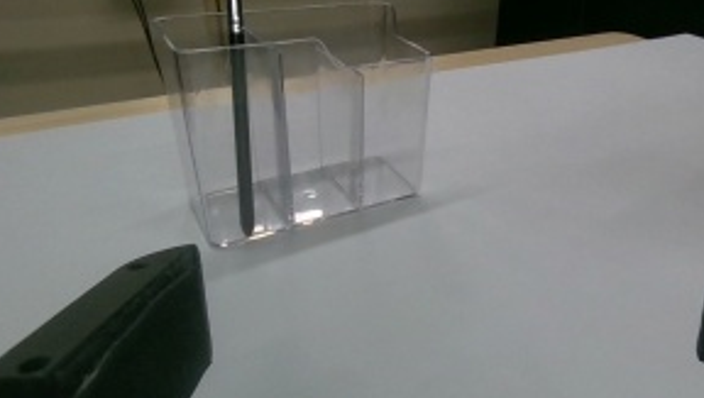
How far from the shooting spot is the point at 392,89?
0.907 ft

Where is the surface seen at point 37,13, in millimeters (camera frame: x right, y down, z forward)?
(-695, -411, 1273)

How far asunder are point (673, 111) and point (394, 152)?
299 mm

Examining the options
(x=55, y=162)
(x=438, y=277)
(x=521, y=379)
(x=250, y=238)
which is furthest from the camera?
(x=55, y=162)

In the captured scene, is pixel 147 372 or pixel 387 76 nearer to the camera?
pixel 147 372

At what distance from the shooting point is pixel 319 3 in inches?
62.25

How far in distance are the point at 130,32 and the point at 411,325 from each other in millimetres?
1354

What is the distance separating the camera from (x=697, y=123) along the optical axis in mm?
419

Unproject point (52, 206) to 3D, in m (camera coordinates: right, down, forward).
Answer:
(-0.169, 0.005, 0.317)

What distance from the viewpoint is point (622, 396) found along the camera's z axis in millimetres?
194

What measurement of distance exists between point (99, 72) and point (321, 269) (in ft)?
4.307

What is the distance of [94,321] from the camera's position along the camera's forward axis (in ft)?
0.225

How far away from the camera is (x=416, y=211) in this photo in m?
0.309

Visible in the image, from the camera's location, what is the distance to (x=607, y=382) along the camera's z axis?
201 mm

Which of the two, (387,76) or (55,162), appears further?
(55,162)

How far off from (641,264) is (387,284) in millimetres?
135

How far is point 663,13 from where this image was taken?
1207 millimetres

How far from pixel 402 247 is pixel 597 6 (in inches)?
55.51

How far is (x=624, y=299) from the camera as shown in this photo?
0.793ft

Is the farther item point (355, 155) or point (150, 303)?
point (355, 155)

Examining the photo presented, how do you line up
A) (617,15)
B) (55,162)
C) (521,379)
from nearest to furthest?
1. (521,379)
2. (55,162)
3. (617,15)

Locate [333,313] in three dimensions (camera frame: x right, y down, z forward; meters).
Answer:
(-0.008, 0.052, 0.238)

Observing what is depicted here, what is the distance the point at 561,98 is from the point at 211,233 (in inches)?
13.27
